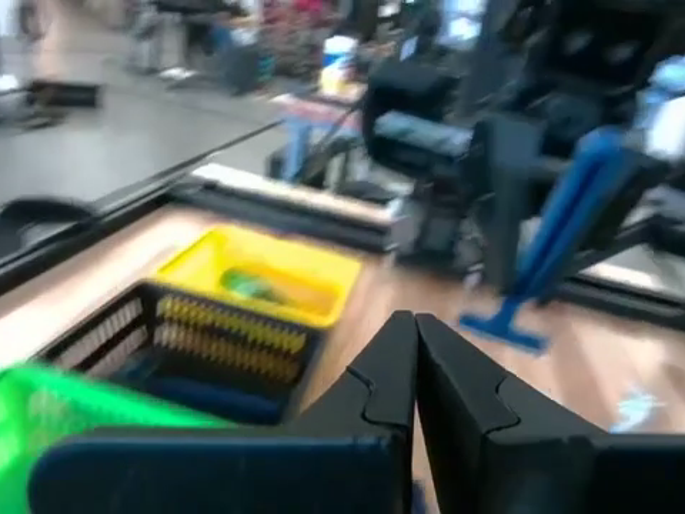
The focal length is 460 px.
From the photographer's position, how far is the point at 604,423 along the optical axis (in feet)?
1.265

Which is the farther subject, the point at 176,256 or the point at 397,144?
the point at 176,256

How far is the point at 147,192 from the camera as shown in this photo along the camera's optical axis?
0.627m

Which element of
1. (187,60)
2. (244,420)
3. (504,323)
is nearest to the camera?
(504,323)

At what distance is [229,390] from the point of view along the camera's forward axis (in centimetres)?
34.7

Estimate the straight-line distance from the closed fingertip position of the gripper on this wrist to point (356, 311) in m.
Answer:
0.377

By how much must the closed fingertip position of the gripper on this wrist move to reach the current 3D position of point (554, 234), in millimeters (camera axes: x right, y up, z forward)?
(53, 27, 40)

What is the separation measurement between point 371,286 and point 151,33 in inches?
214.37

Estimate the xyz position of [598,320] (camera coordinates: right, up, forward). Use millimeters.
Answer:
(321, -79, 557)

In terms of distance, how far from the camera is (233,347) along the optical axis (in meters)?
0.369

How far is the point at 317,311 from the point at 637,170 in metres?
0.329

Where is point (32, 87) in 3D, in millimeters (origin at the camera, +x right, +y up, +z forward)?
(-2631, 1437, 4077)

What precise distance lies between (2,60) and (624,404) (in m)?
5.552

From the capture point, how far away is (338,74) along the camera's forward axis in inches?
83.06

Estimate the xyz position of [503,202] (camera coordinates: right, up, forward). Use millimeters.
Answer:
(67, 23, 190)

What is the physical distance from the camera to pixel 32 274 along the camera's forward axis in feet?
1.447

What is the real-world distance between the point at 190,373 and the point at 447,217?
0.361m

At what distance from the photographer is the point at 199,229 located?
59.9 centimetres

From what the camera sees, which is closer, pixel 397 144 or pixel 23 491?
pixel 397 144

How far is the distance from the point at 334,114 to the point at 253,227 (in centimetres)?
115.3

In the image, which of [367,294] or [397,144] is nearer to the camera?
[397,144]

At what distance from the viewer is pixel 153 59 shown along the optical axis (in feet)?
16.736

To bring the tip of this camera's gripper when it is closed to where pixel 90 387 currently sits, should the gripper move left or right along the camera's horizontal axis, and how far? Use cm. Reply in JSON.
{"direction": "left", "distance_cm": 15.6}

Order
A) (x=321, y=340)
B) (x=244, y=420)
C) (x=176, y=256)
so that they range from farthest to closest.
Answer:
(x=176, y=256) > (x=321, y=340) > (x=244, y=420)

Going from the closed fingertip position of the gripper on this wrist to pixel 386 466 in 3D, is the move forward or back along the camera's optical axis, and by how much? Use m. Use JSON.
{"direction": "back", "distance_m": 0.074}

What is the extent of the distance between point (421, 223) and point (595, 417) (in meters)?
0.300

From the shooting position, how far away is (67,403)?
264 mm
